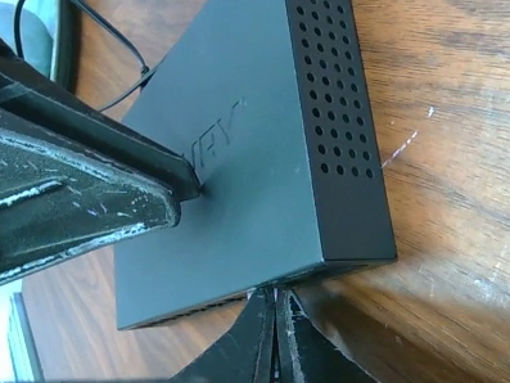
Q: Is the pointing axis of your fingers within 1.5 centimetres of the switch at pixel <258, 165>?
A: Nope
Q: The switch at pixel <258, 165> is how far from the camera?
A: 13.8 centimetres
